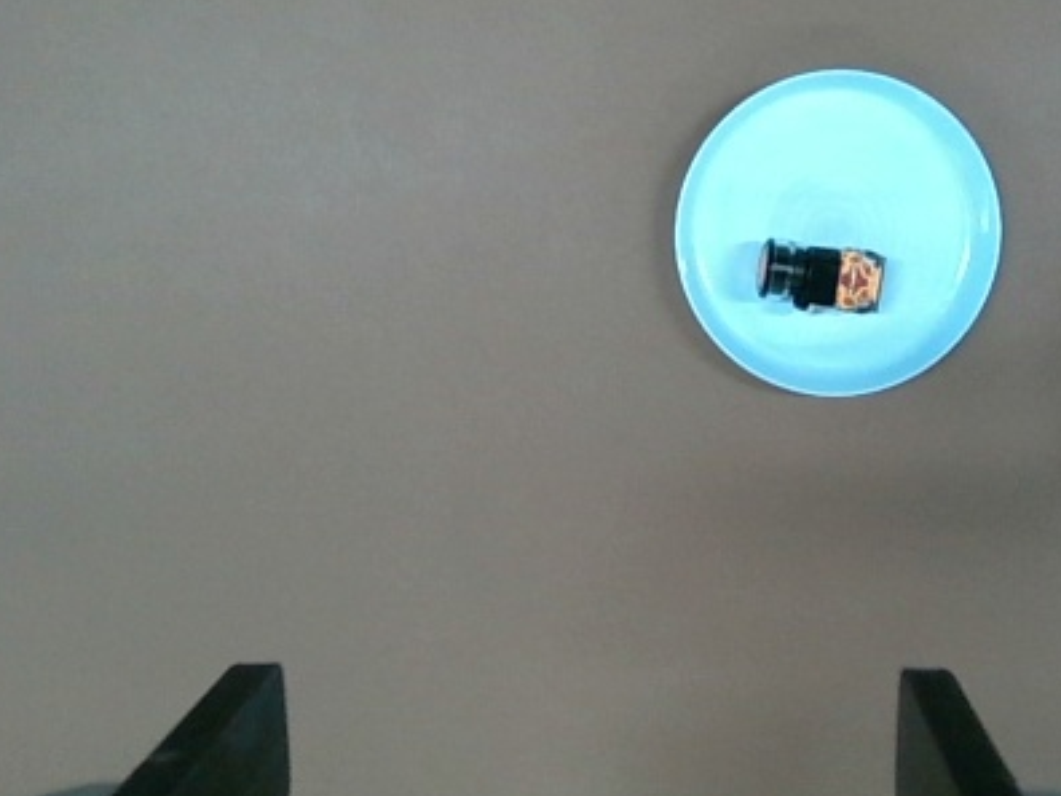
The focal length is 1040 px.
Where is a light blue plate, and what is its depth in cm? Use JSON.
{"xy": [829, 159], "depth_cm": 60.4}
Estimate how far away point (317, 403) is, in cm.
62.2
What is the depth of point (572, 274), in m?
0.61
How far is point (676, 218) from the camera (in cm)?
59.1
